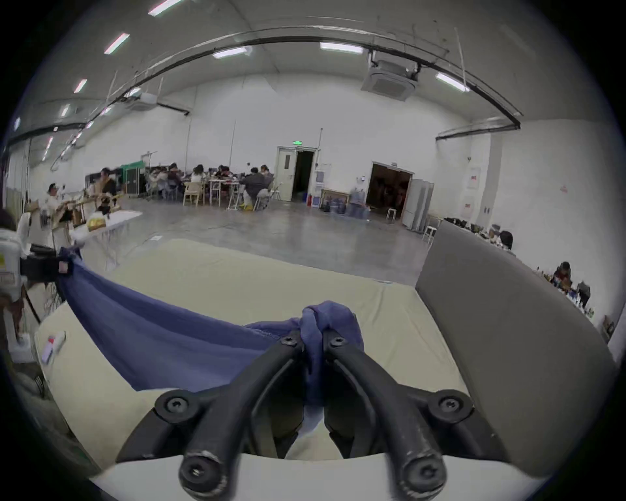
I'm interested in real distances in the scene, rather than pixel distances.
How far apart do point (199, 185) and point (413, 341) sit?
5.50m

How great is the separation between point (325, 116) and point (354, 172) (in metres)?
2.35

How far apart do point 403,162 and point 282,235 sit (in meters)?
5.46

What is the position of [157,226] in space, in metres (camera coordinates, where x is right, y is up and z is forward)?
(-3.046, 0.480, 2.790)

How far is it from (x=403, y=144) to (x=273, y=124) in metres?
4.84

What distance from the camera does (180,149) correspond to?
6.11 m

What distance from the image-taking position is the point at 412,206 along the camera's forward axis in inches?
225.41

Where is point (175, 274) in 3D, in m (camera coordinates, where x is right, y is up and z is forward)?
(-0.798, -0.136, 0.878)

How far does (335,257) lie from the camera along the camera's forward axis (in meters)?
2.91

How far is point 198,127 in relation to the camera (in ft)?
18.89

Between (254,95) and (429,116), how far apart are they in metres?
6.82

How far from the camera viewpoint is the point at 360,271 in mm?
2601

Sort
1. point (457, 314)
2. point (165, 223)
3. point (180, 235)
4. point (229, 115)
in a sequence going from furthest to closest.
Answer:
point (229, 115) > point (165, 223) > point (180, 235) > point (457, 314)

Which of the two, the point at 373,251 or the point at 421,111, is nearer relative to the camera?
the point at 373,251

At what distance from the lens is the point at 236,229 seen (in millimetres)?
3307

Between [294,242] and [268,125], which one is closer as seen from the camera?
[294,242]

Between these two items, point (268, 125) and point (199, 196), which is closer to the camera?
point (199, 196)

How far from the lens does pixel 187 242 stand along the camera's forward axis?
1285 mm

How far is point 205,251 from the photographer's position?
1194 millimetres

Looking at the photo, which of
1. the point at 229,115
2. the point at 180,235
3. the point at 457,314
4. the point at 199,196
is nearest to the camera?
the point at 457,314

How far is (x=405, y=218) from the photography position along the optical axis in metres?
6.23

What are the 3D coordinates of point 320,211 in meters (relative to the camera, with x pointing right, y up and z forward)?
(0.237, 1.306, 6.092)

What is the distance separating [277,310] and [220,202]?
521.1cm
